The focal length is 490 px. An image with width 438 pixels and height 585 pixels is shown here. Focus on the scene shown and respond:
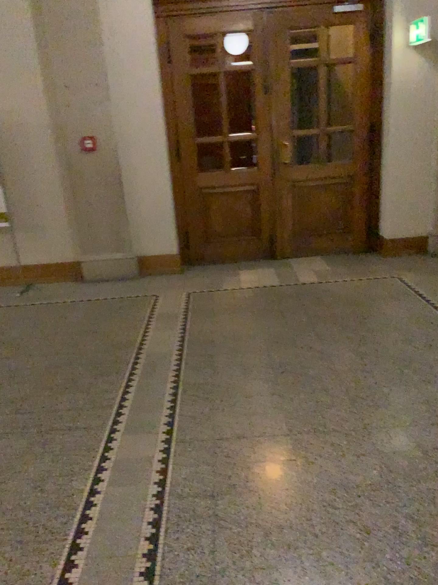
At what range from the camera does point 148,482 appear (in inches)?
89.4

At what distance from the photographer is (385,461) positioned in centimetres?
228

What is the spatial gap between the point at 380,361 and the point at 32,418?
2.23 meters

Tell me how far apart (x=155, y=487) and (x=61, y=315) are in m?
2.64

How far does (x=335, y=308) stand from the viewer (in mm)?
4172

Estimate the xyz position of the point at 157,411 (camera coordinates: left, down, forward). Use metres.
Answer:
(0.35, 0.73, 2.84)

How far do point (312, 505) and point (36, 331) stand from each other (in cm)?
295

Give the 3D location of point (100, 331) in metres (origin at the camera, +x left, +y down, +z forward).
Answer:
(0.98, 0.38, 4.07)

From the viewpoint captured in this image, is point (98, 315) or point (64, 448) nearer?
point (64, 448)

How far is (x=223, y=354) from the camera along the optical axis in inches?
138

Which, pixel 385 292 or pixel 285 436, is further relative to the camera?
pixel 385 292

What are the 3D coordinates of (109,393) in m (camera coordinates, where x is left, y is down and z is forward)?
(0.69, 0.68, 3.09)

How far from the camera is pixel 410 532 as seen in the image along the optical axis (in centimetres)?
189

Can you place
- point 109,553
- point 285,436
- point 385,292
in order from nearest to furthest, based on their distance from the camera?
1. point 109,553
2. point 285,436
3. point 385,292

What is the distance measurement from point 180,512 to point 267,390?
1069mm

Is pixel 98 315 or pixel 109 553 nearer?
pixel 109 553

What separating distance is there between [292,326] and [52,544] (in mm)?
2407

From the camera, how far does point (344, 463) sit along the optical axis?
2285 millimetres

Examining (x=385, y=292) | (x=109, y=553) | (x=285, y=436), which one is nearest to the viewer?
(x=109, y=553)

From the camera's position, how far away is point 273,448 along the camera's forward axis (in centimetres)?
244

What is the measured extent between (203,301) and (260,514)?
8.90 ft

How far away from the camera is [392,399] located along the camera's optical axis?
278 cm

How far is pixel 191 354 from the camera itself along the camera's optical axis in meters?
3.53
